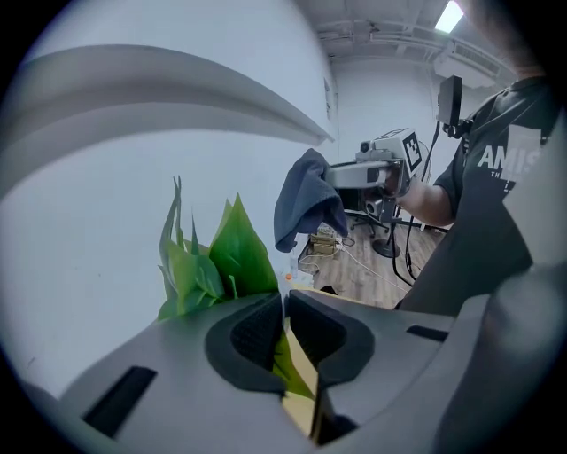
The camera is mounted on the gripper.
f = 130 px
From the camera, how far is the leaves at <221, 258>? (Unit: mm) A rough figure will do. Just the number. 103
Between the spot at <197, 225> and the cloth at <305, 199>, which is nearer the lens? cloth at <305, 199>
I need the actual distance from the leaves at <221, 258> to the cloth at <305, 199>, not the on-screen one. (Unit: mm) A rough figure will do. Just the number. 105
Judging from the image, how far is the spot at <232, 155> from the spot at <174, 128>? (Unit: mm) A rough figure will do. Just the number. 262
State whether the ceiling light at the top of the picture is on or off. Switched on
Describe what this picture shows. A wrist or gripper camera looks past dark gripper jaws toward green leaves by a white wall, while a person in a dark T-shirt stands at the right near a handheld device with a grey-blue cloth hanging from it.
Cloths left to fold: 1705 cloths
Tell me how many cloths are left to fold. There are 1705 cloths left to fold.
